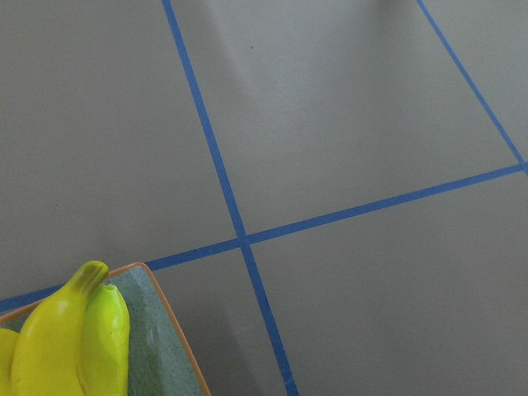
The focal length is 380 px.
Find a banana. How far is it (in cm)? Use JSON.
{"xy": [107, 319], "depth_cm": 27.1}
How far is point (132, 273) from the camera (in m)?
0.303
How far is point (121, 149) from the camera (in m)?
0.410
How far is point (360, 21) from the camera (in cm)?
56.9
